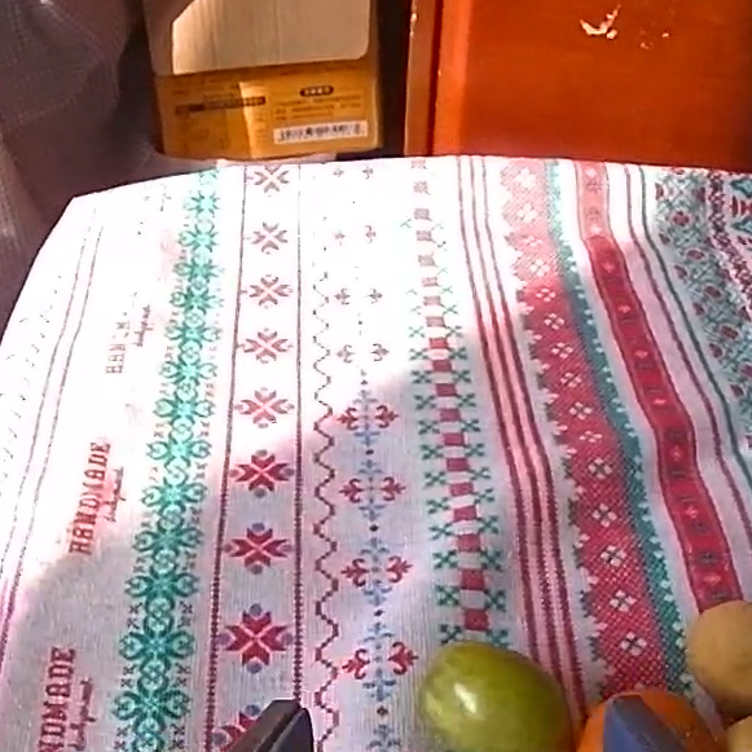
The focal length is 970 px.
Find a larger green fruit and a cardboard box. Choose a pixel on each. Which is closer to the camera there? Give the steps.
Larger green fruit: pixel (491, 702), depth ~ 21.2 cm
Cardboard box: pixel (260, 30), depth ~ 46.6 cm
Compare the depths: 21.2 < 46.6
Answer: larger green fruit
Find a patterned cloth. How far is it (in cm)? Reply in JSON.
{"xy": [297, 427], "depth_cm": 29.5}
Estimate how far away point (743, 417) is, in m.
0.310
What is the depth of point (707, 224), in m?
0.381
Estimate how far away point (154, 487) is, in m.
0.272
